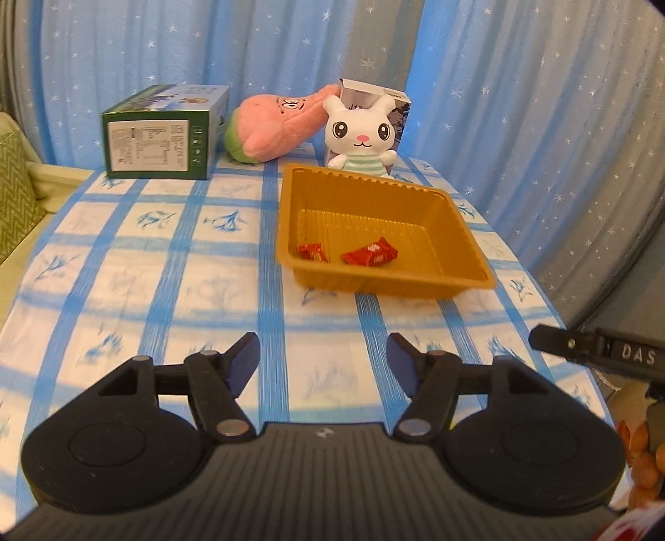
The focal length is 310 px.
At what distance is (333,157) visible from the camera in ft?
1.78

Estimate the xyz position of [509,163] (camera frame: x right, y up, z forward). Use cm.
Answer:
(52.8, 28.2, 73.7)

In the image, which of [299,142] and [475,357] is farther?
[299,142]

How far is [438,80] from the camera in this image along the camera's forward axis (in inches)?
26.46

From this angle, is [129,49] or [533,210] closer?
[129,49]

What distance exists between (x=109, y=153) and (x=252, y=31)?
470 millimetres

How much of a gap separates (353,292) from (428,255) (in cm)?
15.7

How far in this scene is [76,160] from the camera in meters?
0.87

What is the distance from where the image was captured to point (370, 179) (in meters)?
0.46

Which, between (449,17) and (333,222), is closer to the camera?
(333,222)

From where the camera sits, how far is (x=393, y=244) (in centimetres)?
46.0

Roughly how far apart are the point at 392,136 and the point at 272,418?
0.47 metres

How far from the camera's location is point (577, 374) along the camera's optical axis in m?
0.32

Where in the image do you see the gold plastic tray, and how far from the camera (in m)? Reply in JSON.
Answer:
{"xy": [457, 224], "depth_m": 0.433}

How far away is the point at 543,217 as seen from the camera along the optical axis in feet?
2.87

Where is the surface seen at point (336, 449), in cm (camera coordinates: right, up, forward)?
(0.3, -3.7, 5.3)

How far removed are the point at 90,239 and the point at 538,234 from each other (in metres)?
1.24

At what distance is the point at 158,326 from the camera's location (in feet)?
0.93
